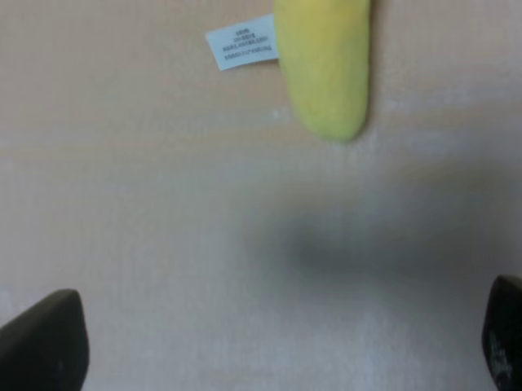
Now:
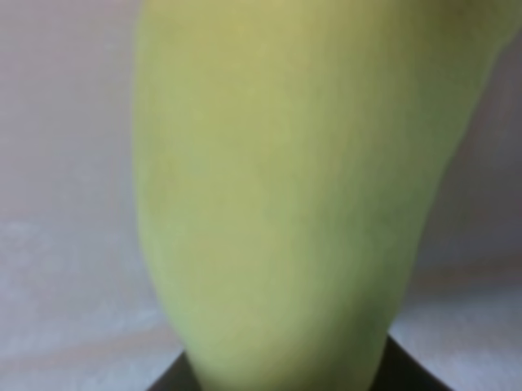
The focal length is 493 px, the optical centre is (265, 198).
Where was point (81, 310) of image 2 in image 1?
[180, 110]
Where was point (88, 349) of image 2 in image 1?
[176, 142]
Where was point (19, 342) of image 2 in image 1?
[131, 129]
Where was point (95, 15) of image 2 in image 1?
out of view
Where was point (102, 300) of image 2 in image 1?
[196, 105]
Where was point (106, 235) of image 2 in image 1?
[212, 57]
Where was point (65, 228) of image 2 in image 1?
[189, 47]
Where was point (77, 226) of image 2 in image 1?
[196, 47]
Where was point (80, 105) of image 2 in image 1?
out of view
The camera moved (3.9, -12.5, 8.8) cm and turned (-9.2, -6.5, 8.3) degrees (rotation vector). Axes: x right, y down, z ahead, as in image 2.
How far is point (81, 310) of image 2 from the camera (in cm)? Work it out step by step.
Same point in image 1: (180, 110)
Lens distortion: small
Corrected for the turn = (180, 110) rotated by (9.2, 6.5, -8.3) degrees = (216, 37)
Shift in y = 37 - 310 = -273 px
Pixels from centre = 37 - 198 = -161 px
Depth = (focal length * move down - pixels from centre * move ahead) / shift = (493 * (-12.5) - (-161) * 8.8) / (-273) = (-6162.5 - (-1416.8)) / (-273) = -4745.7 / (-273) = 17.4 cm
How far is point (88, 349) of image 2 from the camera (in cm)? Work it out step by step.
Same point in image 1: (176, 142)
Lens distortion: small
Corrected for the turn = (176, 142) rotated by (9.2, 6.5, -8.3) degrees = (218, 71)
Shift in y = 71 - 349 = -278 px
Pixels from centre = 71 - 198 = -127 px
Depth = (focal length * move down - pixels from centre * move ahead) / shift = (493 * (-12.5) - (-127) * 8.8) / (-278) = (-6162.5 - (-1117.6)) / (-278) = -5044.9 / (-278) = 18.1 cm
